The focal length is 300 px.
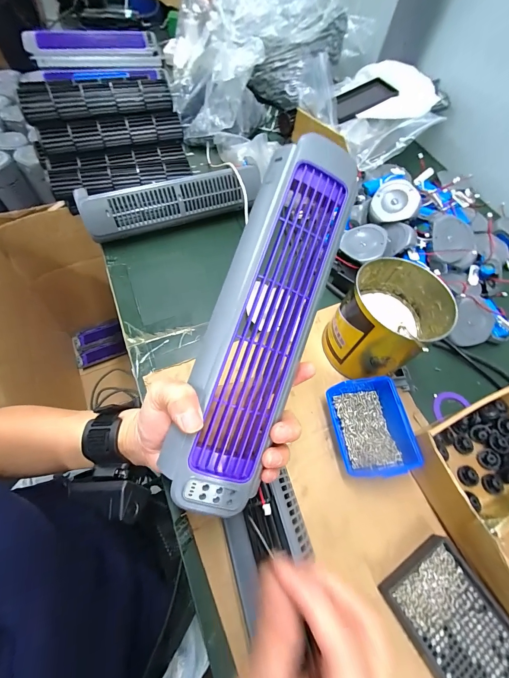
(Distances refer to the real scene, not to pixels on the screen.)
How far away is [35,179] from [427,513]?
1.011 m

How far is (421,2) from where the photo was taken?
0.615 m

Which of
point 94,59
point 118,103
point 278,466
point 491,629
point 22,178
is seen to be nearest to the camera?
point 278,466

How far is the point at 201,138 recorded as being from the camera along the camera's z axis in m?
0.613

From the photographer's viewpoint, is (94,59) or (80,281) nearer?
(94,59)

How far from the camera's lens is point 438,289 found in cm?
37.1

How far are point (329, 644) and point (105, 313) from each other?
3.590 feet

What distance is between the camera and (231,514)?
213mm

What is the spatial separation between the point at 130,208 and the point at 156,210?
0.128 feet

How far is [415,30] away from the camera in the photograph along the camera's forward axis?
26.07 inches

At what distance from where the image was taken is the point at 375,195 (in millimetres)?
498

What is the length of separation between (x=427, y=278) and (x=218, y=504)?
0.355m

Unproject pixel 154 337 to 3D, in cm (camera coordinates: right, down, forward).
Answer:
(-14.3, -0.3, 42.2)

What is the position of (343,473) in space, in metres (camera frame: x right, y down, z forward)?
(0.109, 0.165, 0.362)

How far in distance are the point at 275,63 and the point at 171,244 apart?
538 millimetres

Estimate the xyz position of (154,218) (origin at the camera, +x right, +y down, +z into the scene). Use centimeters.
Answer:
(-16.6, -19.8, 48.7)

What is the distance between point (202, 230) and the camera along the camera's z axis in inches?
20.79

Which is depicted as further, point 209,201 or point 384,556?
point 209,201

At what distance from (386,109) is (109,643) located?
94.9 cm

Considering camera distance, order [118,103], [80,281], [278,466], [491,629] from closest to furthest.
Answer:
[278,466], [491,629], [118,103], [80,281]

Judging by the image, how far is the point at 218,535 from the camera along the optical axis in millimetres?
318

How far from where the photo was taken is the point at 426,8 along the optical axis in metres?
0.624
